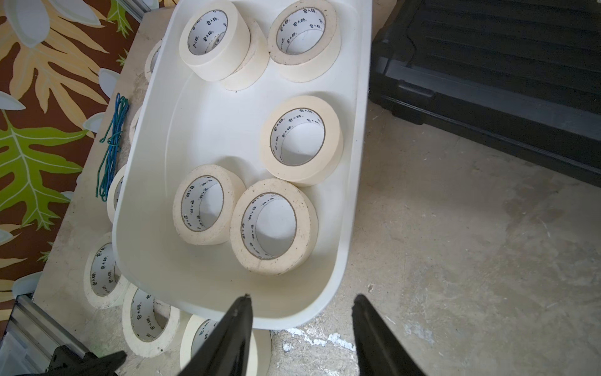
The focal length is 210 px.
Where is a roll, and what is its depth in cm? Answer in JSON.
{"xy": [303, 37], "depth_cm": 36.6}
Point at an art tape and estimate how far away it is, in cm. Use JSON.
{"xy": [274, 218], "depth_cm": 31.2}
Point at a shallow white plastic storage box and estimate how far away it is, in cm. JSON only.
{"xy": [199, 126], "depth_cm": 39.7}
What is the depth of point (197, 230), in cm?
31.6
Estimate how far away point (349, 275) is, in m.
0.266
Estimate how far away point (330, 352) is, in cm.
25.5
